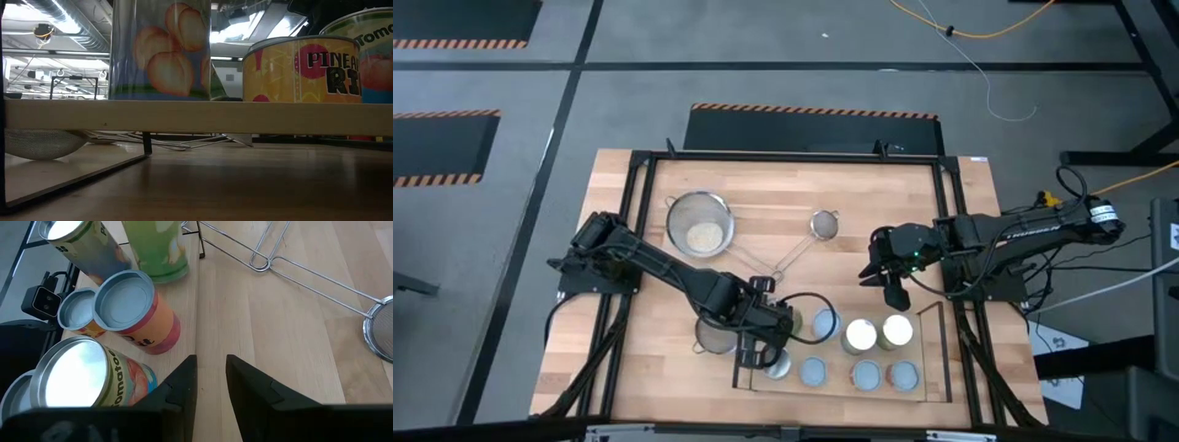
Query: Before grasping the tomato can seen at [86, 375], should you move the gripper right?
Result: No
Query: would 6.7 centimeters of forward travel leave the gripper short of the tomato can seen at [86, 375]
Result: No
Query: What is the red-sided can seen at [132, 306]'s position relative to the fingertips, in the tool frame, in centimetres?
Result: Left: 7.0 centimeters / up: 1.3 centimeters / forward: 8.4 centimeters
